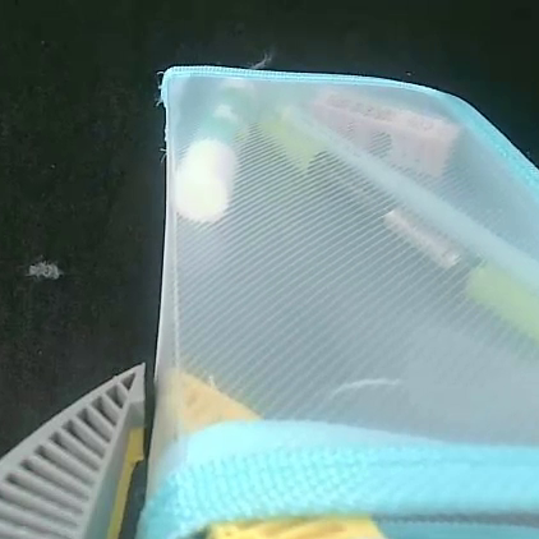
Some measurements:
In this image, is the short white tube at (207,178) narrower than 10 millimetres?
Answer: No
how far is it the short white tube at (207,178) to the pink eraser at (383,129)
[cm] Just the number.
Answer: 7.9
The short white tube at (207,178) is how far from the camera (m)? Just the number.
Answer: 0.240
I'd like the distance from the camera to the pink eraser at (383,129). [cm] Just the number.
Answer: 24.9
